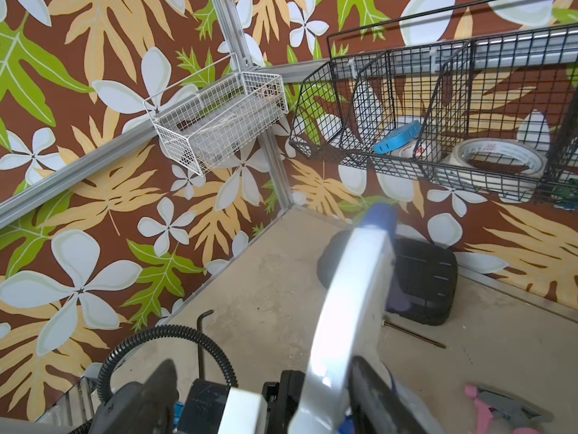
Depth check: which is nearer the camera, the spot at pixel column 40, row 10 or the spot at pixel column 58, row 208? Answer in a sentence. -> The spot at pixel column 40, row 10 is closer to the camera.
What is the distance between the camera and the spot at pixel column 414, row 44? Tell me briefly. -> Roughly 431 millimeters.
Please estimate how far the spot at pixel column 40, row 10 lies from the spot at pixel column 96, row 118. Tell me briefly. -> Roughly 169 millimeters in a straight line.
